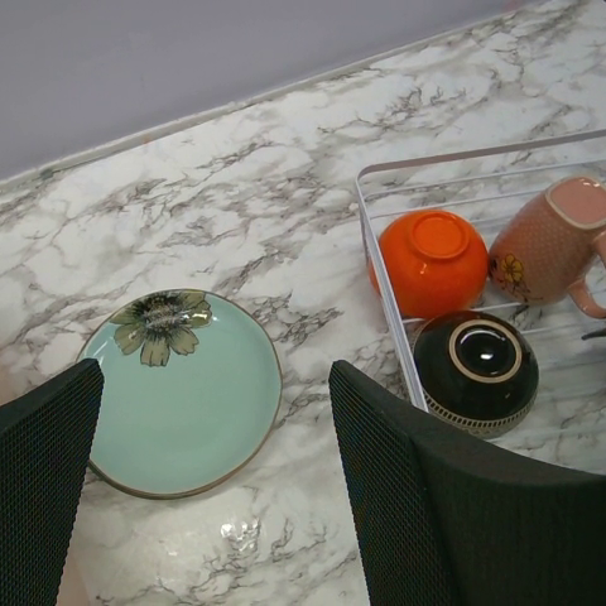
The pinkish-tan flowered mug at (544,251) is fixed in place; which horizontal direction should the teal plate at (188,362) be shifted to reach it? Answer: Right.
Compared with the glossy orange bowl at (432,251), which side is the teal plate at (188,362) on in the image, left or right? Answer: Left.
Between the dark bowl at (477,366) and the dish rack at (578,426), which object is the closer one to the gripper's fingertips? Answer: The dark bowl.
To drag the glossy orange bowl at (432,251) across to the dish rack at (578,426), does it go up or down in the image? Answer: Down.
